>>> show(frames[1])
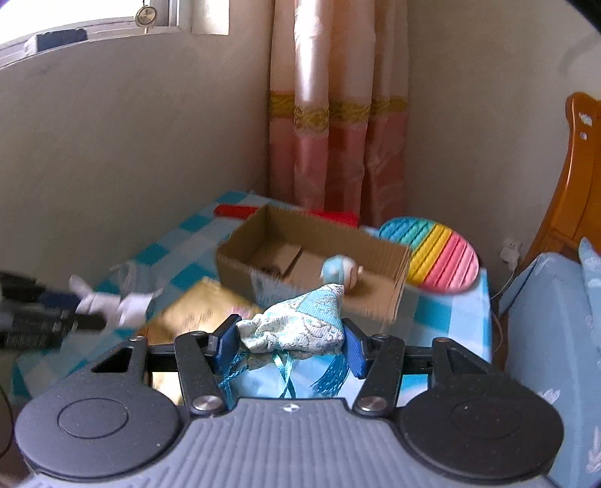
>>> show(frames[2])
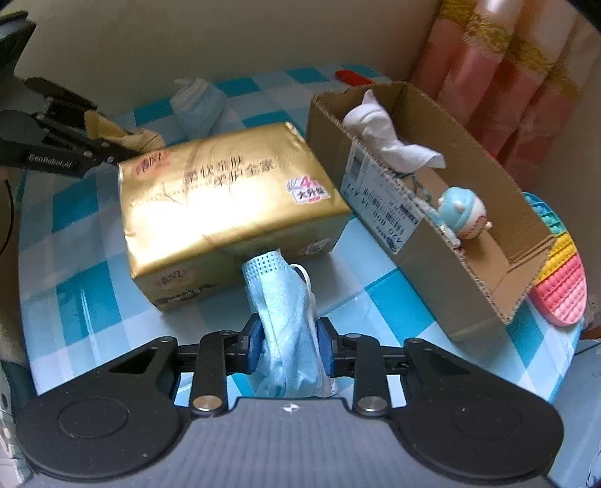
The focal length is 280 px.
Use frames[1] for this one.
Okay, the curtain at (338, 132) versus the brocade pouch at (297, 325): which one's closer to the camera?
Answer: Should be the brocade pouch.
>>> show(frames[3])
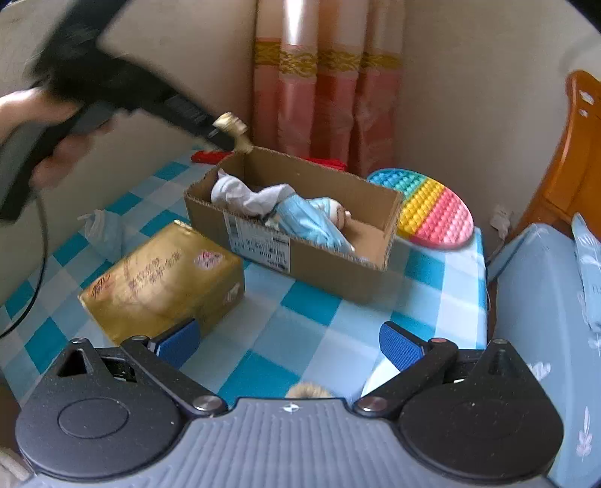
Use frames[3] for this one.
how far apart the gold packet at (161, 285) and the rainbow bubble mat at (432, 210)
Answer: My estimate is 39.0 cm.
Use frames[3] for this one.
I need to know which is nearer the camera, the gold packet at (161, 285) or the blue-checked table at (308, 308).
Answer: It looks like the gold packet is nearer.
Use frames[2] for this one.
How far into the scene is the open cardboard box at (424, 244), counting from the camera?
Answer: The open cardboard box at (424, 244) sits about 17.3 cm away.
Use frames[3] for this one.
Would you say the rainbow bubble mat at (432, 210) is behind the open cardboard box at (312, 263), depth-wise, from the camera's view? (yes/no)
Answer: yes
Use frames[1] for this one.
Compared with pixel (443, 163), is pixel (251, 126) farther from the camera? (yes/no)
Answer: no
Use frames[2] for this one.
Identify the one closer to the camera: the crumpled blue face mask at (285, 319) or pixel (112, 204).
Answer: Looks like the crumpled blue face mask at (285, 319).
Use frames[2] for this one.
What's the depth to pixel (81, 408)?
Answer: Roughly 4.3 cm.
